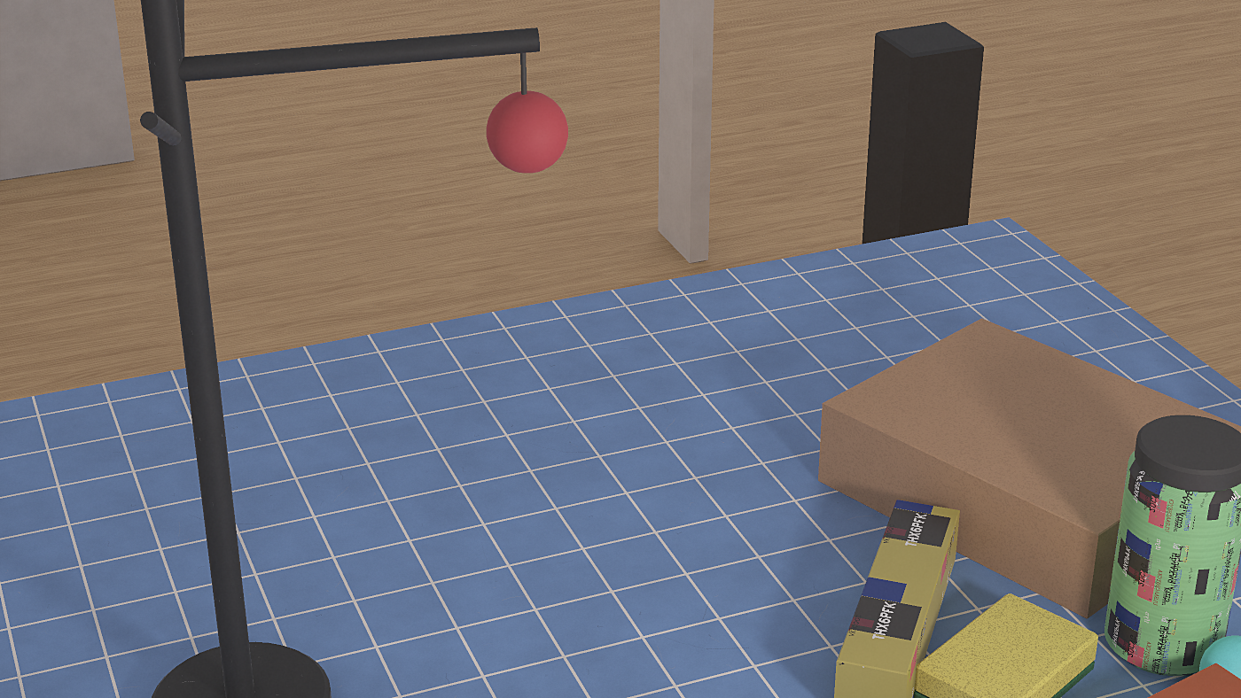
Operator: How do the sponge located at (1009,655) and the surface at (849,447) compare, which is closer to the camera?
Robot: the sponge located at (1009,655)
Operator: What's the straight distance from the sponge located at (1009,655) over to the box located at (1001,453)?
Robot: approximately 0.17 meters
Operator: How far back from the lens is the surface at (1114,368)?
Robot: approximately 1.56 meters
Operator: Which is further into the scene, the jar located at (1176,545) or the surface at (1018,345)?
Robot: the surface at (1018,345)
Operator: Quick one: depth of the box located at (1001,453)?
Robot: approximately 1.32 meters
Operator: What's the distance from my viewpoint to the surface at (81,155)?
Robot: approximately 3.87 meters
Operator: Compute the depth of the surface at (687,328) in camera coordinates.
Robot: approximately 1.62 meters
